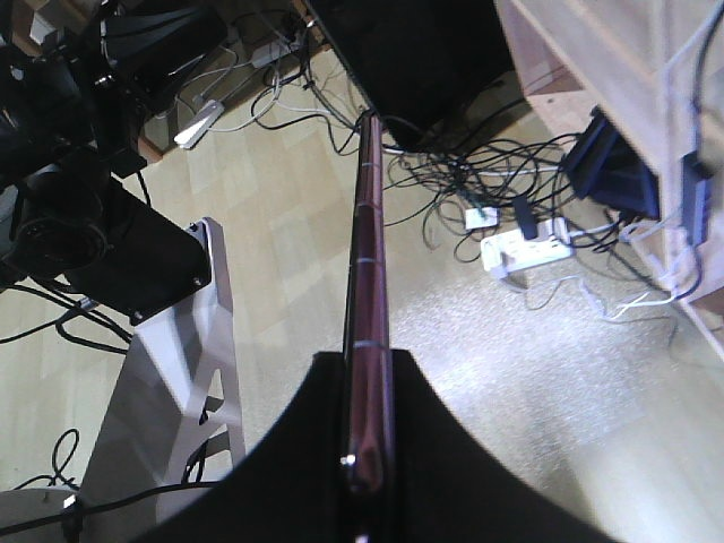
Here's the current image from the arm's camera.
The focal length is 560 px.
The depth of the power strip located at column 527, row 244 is 1.235 m.
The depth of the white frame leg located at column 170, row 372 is 0.503 m.
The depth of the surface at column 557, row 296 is 1.171 m.
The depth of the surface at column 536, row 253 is 1.222 m.
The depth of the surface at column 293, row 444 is 0.080 m.
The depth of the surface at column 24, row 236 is 0.453 m.
